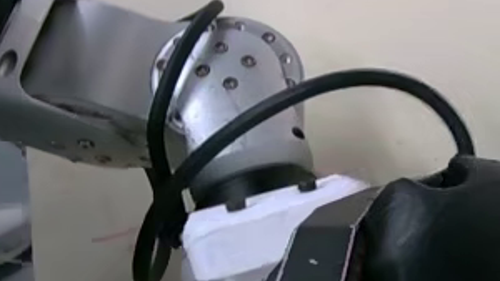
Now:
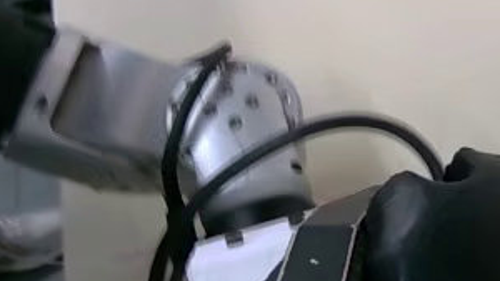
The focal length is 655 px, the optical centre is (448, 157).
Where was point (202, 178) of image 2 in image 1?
[193, 144]
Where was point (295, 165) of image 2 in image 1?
[297, 131]
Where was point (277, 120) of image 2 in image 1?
[276, 81]
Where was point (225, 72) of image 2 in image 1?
[218, 30]
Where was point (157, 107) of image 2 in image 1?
[142, 66]
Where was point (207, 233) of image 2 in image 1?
[198, 206]
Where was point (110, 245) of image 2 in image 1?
[85, 229]
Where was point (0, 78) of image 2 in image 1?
out of view
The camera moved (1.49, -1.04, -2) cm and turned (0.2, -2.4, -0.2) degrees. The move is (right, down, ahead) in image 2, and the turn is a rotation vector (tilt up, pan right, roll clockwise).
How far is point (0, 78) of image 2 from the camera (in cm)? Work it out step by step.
Same point in image 1: out of view, so can't triangulate
Depth by eye ≈ 24.5 cm
